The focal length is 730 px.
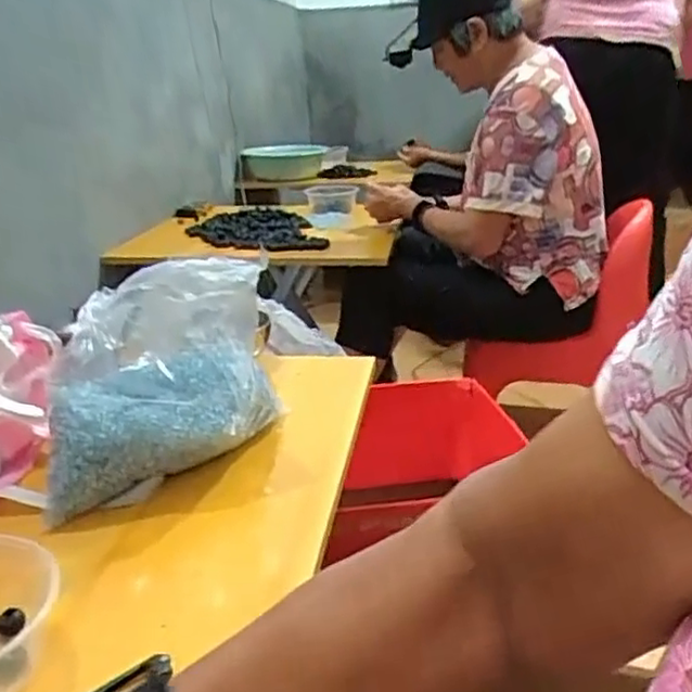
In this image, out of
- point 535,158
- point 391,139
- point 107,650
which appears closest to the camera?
point 107,650

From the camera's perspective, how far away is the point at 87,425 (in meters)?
0.596

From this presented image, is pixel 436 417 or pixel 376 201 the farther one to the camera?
pixel 376 201

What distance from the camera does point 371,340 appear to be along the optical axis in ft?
5.265

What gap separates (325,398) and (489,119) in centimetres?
71.6

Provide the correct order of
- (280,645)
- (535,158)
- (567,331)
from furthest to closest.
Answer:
(567,331) > (535,158) > (280,645)

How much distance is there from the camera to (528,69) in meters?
1.340

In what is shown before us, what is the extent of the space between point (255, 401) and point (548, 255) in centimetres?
94.9

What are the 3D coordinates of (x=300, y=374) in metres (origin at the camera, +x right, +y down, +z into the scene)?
(-0.057, 0.036, 0.924)

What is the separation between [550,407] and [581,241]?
67.0cm

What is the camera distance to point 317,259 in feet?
4.776

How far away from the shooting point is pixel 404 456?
48.14 inches

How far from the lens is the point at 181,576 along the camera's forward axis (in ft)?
2.109

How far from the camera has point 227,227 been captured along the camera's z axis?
63.36 inches

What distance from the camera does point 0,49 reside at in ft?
3.615

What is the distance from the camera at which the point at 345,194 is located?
6.460 feet

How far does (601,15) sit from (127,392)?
1.607 meters

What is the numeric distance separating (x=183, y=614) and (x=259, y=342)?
1.196 ft

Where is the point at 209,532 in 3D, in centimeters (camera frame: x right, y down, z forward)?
(-11.8, 16.1, 63.5)

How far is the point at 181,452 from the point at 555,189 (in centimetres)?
101.3

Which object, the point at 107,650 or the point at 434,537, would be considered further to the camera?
the point at 107,650

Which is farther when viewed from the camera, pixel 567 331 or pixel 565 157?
pixel 567 331

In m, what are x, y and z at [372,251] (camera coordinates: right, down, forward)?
(0.055, -0.195, 1.511)
